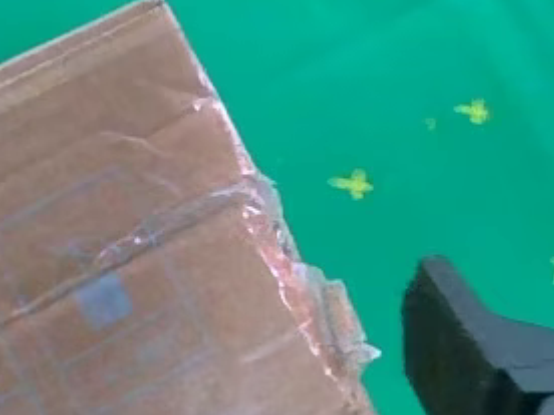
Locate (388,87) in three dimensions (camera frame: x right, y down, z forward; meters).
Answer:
(0.044, -0.049, 0.378)

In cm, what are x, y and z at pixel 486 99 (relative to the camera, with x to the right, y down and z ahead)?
(8.5, -4.5, 38.9)

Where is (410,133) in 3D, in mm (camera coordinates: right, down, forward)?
(53, -30, 379)

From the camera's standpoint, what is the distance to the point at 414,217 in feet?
1.24

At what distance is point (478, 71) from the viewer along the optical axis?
389mm

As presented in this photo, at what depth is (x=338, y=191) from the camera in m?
0.37

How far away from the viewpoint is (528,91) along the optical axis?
15.55 inches

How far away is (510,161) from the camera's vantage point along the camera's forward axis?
0.39m

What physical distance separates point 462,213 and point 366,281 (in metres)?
0.05

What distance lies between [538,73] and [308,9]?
0.336ft

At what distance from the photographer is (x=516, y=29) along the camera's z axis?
39.5cm

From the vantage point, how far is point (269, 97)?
36.5cm

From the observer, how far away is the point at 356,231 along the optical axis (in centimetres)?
37.1

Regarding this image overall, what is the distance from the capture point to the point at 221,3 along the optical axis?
14.29 inches
